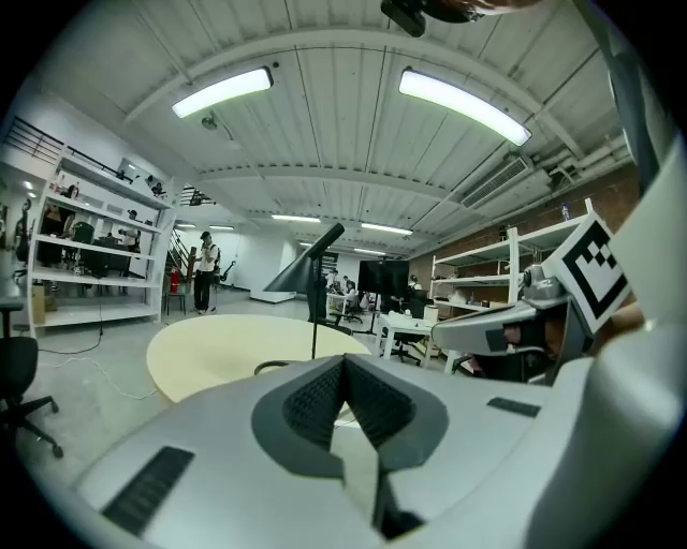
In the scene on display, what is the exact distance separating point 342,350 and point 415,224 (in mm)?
4100

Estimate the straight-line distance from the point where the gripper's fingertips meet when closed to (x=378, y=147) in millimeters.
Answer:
2525

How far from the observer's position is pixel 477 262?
2715 mm

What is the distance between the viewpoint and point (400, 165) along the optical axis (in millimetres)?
2115

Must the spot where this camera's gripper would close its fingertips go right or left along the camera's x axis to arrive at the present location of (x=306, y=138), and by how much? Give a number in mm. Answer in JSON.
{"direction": "left", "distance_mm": 507}

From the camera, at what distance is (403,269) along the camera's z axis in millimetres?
3097

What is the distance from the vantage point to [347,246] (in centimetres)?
540.7

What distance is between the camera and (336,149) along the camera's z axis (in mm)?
1987

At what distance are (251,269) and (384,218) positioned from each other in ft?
14.83

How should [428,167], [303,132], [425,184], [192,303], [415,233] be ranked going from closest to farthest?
[303,132], [428,167], [425,184], [192,303], [415,233]

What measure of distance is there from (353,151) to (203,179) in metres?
3.05

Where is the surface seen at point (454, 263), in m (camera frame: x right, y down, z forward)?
(2.463, -0.250, 3.187)

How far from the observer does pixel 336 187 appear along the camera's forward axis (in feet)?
9.73

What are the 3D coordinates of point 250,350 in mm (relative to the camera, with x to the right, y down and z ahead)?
(-418, 343, 640)

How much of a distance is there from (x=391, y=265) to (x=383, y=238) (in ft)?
6.93

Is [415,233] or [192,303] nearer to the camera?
[192,303]

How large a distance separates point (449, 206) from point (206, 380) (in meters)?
3.99

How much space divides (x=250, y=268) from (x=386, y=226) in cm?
451.2

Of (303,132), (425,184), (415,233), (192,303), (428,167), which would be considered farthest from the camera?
(415,233)

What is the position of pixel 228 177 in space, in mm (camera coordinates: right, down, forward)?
(-2177, -1845, 2432)

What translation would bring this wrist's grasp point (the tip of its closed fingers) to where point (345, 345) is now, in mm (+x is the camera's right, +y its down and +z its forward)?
(3, 357, 778)

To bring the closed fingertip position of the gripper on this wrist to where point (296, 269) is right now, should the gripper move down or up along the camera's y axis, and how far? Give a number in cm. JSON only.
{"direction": "up", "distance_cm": 6.8}

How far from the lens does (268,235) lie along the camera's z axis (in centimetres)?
511.8

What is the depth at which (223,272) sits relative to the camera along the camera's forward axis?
5.08 metres

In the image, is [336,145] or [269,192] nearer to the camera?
[336,145]

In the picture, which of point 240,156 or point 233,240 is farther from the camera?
point 233,240

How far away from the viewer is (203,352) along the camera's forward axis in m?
0.49
